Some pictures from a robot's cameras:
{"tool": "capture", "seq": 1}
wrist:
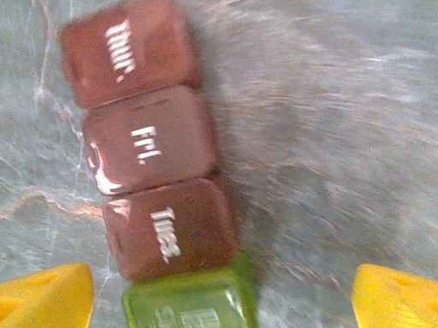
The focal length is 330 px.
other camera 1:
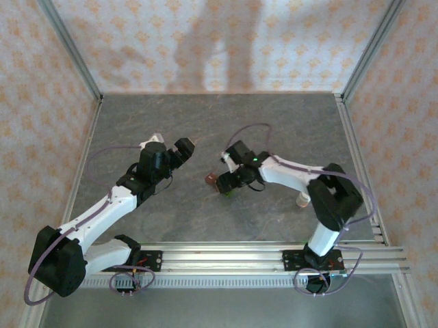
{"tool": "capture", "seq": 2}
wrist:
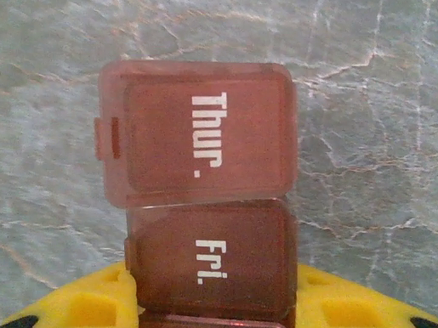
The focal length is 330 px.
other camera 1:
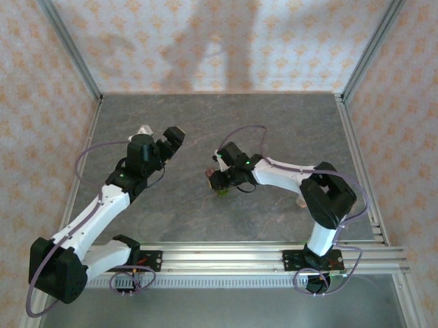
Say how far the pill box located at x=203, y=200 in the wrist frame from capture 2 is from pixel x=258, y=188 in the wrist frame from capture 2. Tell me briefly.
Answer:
Approximately 1.3cm.
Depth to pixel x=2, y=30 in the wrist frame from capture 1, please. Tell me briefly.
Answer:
Maybe 13.4cm.
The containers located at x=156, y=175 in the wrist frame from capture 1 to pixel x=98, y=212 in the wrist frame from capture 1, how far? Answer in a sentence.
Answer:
They're about 4.6cm apart.
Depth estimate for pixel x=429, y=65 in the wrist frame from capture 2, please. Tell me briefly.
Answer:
10.7cm from the camera.
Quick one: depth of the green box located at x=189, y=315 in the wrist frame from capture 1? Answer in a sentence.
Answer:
I'd say 10.5cm.
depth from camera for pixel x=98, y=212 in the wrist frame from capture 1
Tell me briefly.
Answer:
Close to 13.5cm.
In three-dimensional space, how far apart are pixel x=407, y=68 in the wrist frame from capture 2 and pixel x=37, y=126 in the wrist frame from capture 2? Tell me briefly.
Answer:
Straight line: 17.6cm.
